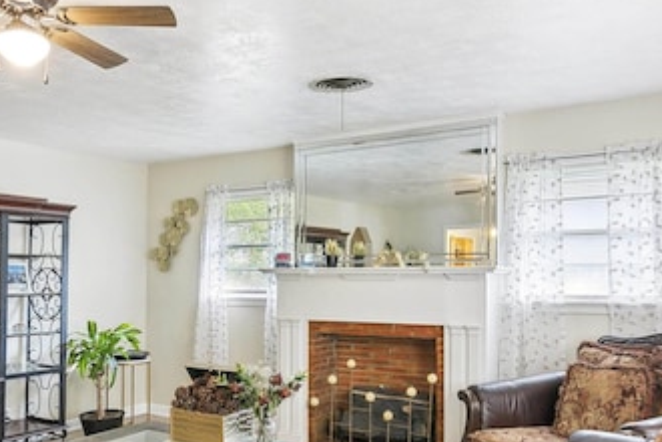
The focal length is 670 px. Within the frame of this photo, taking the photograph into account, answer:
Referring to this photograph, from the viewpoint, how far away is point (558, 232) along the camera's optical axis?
4676 millimetres

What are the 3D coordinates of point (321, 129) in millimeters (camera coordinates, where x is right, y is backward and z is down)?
(-86, -5187, -691)

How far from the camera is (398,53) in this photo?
3.49m

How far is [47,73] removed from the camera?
353 cm

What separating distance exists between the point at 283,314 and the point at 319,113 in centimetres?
163

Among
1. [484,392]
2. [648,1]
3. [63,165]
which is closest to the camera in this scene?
[648,1]

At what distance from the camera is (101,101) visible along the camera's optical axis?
422 centimetres

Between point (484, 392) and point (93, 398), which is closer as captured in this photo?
point (484, 392)

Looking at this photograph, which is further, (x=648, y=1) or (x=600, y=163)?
(x=600, y=163)

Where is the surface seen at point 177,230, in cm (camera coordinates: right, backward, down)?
(-150, -638, 9)

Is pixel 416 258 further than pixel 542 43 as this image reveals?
Yes

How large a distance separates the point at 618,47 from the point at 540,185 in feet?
4.43

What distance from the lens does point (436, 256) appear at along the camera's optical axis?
4.90m

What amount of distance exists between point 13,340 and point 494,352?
3867mm

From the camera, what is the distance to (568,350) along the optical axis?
4.58 metres

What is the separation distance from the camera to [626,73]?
3.99 m

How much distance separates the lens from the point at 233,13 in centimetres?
289

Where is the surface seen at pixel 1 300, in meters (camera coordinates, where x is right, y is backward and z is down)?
(-2.40, -4.60, 0.58)

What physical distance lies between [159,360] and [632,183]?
4.37 m

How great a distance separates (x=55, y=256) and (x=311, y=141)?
2301 mm

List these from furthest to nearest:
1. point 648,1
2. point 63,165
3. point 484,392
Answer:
point 63,165, point 484,392, point 648,1

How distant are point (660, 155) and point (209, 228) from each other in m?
3.59

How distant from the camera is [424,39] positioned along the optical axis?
3312mm
